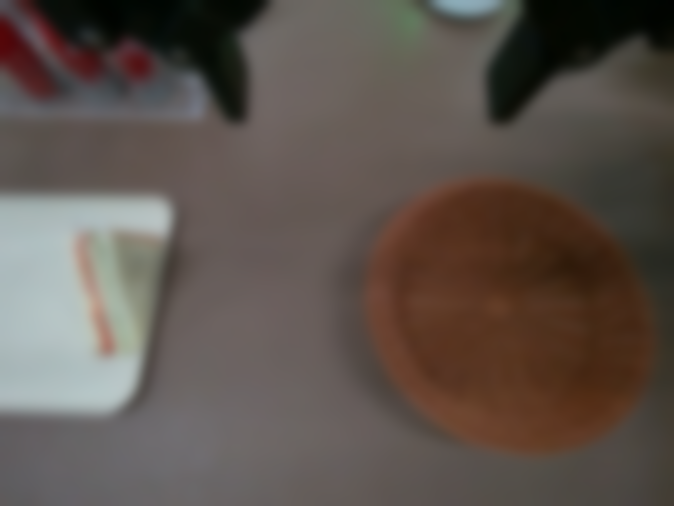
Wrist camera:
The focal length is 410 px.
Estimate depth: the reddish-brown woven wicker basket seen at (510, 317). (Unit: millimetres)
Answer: 454 mm
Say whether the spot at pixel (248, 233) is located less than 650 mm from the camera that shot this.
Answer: yes
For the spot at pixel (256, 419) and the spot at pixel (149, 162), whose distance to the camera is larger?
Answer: the spot at pixel (149, 162)
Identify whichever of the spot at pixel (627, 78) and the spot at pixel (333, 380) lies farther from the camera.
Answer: the spot at pixel (627, 78)
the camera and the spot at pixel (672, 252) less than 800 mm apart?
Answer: yes
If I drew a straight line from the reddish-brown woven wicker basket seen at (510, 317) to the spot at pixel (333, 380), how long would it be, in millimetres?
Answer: 208 mm
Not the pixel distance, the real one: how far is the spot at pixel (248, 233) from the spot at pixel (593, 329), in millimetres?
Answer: 416 mm
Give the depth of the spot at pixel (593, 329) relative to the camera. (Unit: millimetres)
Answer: 447 mm
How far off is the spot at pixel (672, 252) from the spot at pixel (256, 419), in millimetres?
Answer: 525 mm
